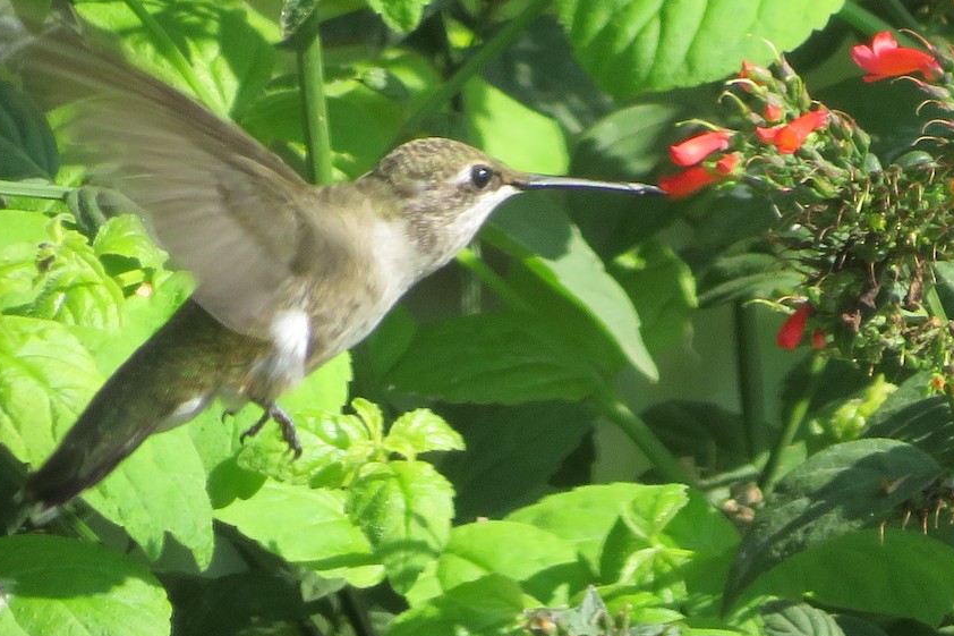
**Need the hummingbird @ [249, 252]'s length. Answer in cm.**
~8.5cm.

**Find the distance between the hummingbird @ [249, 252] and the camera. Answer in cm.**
~31.4cm.

